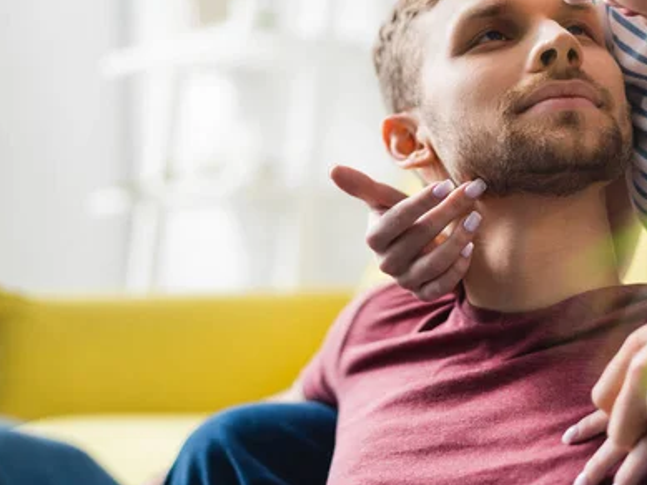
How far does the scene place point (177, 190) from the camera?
2.86m

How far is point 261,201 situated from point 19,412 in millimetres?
1179

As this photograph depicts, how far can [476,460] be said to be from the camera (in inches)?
33.1

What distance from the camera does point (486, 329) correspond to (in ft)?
3.02

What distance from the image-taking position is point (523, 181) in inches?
35.5

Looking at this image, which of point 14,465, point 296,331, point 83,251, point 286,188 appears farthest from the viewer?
point 83,251

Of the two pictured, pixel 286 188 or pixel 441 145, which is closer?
pixel 441 145

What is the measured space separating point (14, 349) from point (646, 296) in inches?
46.1

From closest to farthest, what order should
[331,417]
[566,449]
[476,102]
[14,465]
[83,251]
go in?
1. [14,465]
2. [566,449]
3. [476,102]
4. [331,417]
5. [83,251]

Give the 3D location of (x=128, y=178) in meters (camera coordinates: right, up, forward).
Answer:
(-0.63, 0.21, 3.48)

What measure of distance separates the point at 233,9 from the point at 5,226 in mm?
932

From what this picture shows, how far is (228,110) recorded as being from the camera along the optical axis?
312 cm

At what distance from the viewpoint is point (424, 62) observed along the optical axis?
3.38 ft

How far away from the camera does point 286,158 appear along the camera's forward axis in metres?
2.91

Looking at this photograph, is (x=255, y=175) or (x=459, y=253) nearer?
(x=459, y=253)

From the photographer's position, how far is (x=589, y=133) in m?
0.88

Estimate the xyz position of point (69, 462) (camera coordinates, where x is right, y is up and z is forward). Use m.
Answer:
(-0.14, -0.12, 0.59)

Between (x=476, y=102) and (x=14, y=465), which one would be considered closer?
(x=14, y=465)

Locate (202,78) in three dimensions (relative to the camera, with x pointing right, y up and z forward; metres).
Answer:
(-0.37, 0.50, 3.21)

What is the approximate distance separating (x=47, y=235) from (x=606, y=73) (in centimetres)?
255

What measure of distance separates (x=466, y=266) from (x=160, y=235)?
229cm

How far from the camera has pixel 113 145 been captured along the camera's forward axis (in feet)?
11.3

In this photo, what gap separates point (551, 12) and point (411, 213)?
0.79 ft
